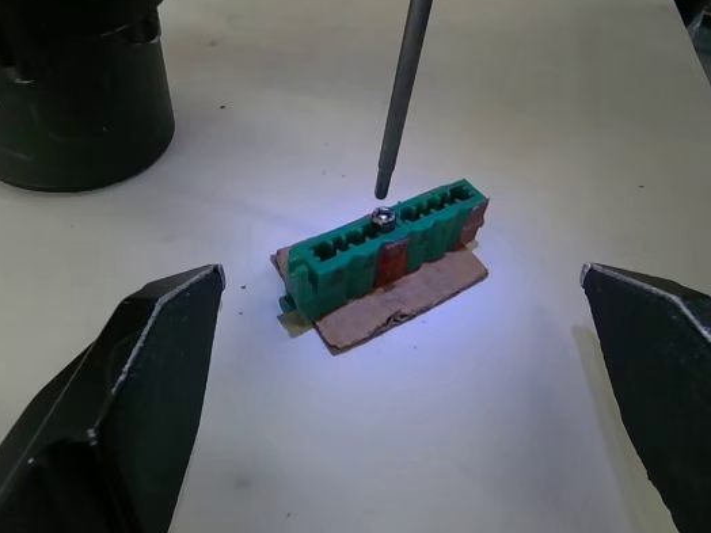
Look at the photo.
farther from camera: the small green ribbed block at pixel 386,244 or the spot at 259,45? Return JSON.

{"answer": "spot at 259,45"}

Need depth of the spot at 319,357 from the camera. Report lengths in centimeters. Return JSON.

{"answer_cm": 11.1}

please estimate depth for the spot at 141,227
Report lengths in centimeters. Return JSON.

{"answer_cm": 12.6}

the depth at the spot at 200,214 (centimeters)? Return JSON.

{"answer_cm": 13.0}

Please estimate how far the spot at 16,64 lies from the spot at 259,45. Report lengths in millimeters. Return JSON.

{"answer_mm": 99}

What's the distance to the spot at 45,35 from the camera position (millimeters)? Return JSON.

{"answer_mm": 97}

